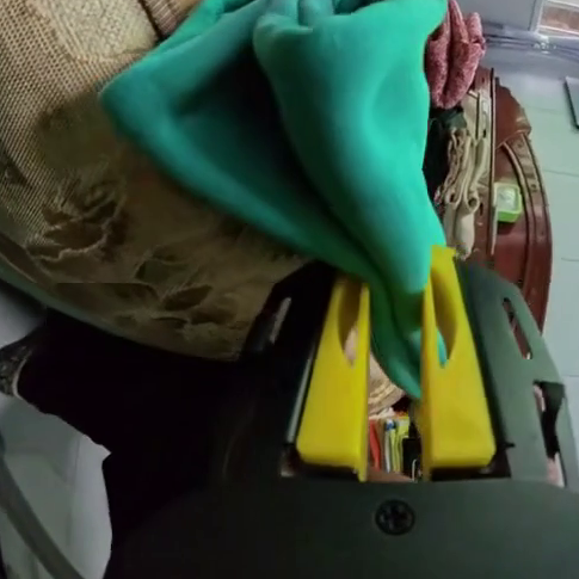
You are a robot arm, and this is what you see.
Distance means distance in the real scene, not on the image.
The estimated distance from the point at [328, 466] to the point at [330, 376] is 21 mm.
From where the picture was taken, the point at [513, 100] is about 1578 mm away.
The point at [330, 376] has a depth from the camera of 79 mm.
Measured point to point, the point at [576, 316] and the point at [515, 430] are 1650 mm apart.
